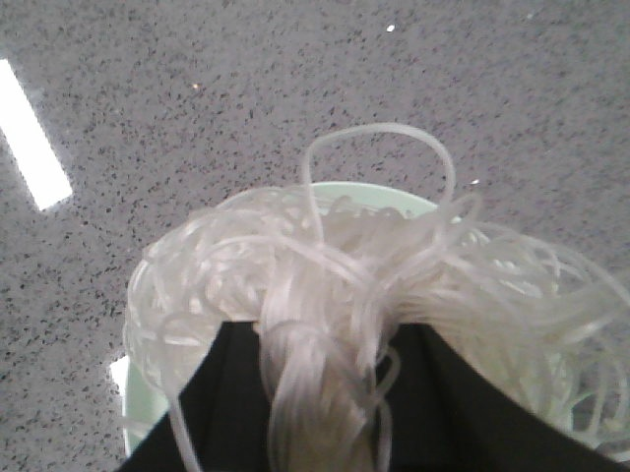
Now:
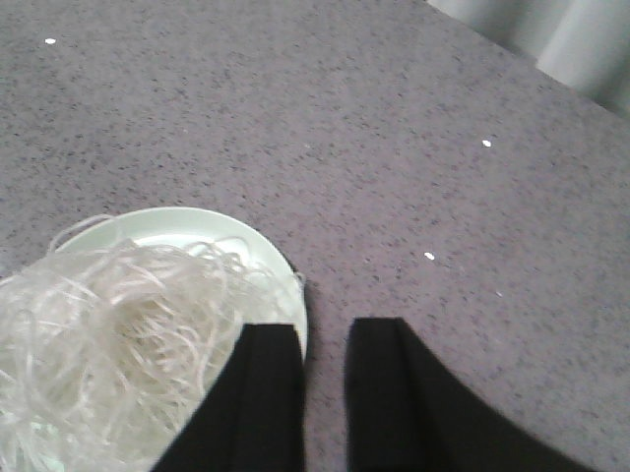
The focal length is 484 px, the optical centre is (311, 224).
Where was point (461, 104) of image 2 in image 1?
out of view
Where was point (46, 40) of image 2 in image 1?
out of view
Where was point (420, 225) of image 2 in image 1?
out of view
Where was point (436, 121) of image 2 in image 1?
out of view
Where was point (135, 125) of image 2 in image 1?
[305, 68]
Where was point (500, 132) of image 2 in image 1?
out of view
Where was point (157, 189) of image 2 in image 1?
[331, 154]
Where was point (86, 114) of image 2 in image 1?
[245, 48]
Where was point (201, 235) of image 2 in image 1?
hidden
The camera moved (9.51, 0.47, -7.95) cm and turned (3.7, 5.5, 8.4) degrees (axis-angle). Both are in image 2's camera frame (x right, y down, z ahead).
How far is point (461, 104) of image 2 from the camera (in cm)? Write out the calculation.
In image 1: out of view, so can't triangulate
Depth by eye: about 41.2 cm
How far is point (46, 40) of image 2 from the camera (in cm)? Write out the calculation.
In image 1: out of view, so can't triangulate
Depth by eye: about 44.3 cm
